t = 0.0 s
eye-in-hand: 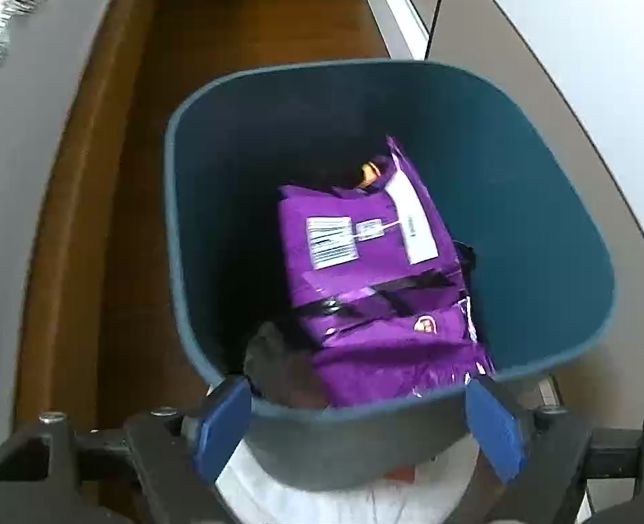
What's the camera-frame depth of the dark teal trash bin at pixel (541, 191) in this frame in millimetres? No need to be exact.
295 millimetres.
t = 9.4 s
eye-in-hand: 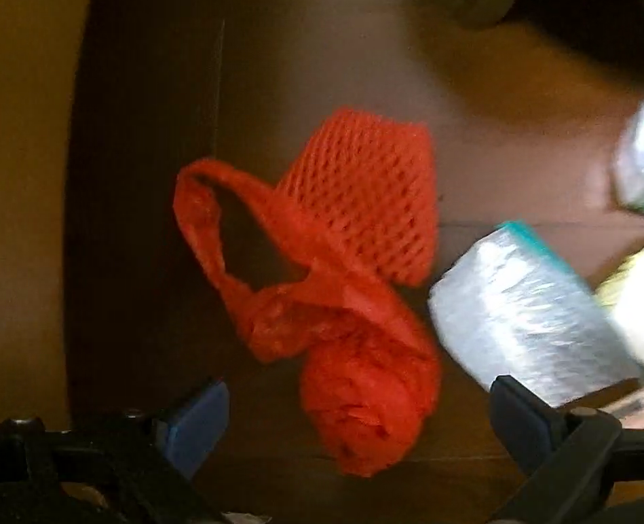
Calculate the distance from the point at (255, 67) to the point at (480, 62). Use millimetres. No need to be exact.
133 millimetres.
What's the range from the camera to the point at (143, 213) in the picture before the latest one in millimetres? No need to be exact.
777 millimetres.
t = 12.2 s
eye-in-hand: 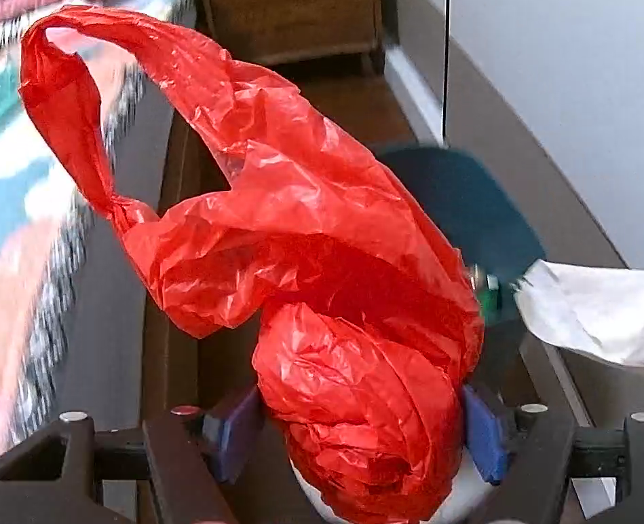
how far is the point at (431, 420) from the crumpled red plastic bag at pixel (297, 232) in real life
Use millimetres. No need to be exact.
55 millimetres.
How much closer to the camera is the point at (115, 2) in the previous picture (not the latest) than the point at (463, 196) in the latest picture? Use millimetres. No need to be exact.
185 millimetres.
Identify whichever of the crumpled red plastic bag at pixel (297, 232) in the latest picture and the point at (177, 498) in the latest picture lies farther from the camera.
The crumpled red plastic bag at pixel (297, 232) in the latest picture.
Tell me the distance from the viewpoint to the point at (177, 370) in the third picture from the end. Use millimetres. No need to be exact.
650 millimetres.
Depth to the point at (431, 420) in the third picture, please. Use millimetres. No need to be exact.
116 millimetres.
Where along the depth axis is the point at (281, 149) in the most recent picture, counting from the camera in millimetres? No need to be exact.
120 millimetres.
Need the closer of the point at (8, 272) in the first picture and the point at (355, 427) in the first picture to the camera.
The point at (355, 427) in the first picture.
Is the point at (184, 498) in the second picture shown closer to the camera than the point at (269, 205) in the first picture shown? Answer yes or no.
Yes.
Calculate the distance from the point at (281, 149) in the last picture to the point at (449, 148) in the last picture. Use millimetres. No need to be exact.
384 millimetres.
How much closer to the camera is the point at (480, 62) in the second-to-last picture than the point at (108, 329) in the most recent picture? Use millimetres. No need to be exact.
192 millimetres.
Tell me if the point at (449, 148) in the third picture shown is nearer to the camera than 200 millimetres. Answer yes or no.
No.
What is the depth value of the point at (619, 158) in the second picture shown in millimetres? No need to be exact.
260 millimetres.
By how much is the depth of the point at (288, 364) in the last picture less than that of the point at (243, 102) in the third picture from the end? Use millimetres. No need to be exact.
182 millimetres.
